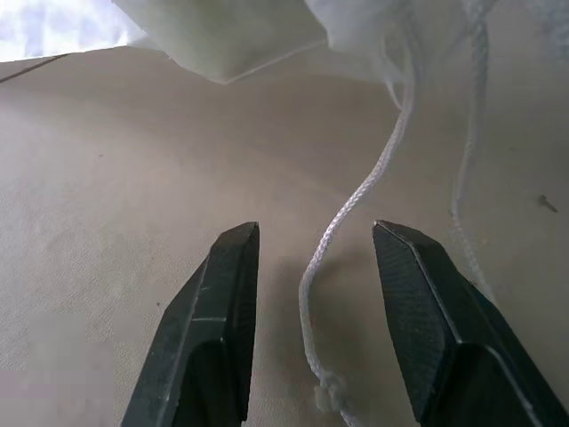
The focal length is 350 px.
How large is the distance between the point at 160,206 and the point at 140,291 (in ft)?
0.11

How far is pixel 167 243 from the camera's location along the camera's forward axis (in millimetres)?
120

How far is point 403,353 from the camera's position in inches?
3.12

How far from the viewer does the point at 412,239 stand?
0.260 ft

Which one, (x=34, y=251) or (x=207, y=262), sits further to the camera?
(x=34, y=251)

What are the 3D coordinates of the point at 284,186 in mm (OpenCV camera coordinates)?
(0, -10, 133)

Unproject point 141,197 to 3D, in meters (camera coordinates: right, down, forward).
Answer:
(-0.054, -0.006, 0.133)

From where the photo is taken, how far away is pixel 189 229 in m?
0.12

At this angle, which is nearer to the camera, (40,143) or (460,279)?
(460,279)

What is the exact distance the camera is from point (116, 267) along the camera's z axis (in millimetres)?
115

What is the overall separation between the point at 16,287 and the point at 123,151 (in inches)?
2.59

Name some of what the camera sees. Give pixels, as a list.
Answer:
- white cord (344, 212)

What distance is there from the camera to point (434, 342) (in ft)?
0.20

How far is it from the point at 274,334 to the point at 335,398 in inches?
0.85

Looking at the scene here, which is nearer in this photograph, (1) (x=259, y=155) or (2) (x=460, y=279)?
(2) (x=460, y=279)

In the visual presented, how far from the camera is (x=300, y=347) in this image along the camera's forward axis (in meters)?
0.09

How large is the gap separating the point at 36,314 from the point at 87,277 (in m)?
0.02

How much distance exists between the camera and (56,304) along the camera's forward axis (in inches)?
4.21
